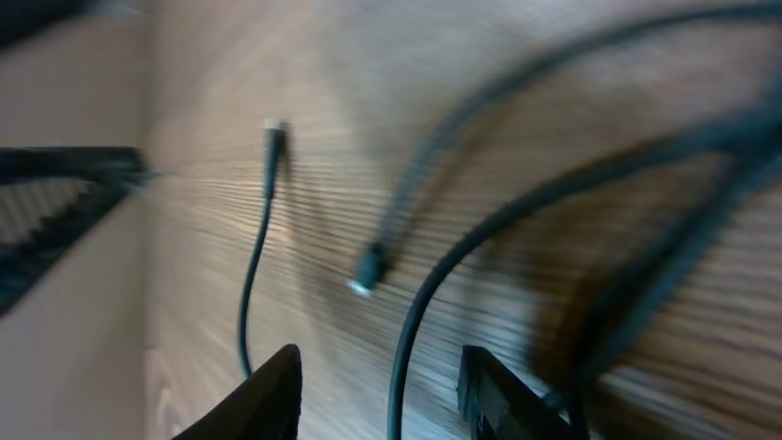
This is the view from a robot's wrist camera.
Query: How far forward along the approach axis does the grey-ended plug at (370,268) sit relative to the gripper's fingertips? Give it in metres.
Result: 0.047 m
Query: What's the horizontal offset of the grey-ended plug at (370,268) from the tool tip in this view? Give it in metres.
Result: 0.006 m to the left
